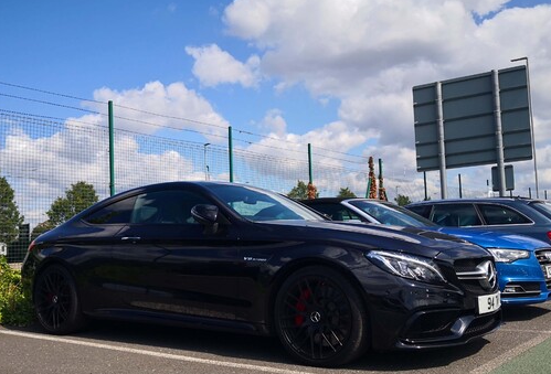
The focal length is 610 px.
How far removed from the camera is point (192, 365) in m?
4.62

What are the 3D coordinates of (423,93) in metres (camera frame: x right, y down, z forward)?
(4.12, -2.62, 17.29)

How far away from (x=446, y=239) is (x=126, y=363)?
8.79 feet

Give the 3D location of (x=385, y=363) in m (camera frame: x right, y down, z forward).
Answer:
(0.81, 1.30, 4.58)

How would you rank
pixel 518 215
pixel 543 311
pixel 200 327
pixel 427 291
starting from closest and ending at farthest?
1. pixel 427 291
2. pixel 200 327
3. pixel 543 311
4. pixel 518 215

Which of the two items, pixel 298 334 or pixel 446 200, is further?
pixel 446 200

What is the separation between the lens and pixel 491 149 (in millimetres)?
16690

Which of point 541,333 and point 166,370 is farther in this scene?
point 541,333

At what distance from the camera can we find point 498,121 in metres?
16.4

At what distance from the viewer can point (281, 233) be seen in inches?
191

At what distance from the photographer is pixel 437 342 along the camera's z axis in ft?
14.3

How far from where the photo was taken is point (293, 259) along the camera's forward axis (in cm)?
468

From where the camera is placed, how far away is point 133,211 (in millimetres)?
5948

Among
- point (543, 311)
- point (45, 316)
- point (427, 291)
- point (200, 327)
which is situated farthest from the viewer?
point (543, 311)

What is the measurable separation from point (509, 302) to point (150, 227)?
3876 mm

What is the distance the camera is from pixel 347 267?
4.44 meters

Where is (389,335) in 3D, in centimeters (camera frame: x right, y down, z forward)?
(78, 103, 430)

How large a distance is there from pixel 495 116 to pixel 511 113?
42 centimetres

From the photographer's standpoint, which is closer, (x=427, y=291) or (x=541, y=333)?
(x=427, y=291)

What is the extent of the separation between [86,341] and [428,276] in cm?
322

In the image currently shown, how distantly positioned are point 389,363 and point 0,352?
326 centimetres

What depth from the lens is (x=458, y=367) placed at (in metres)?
4.43

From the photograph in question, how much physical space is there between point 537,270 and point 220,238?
3744 mm
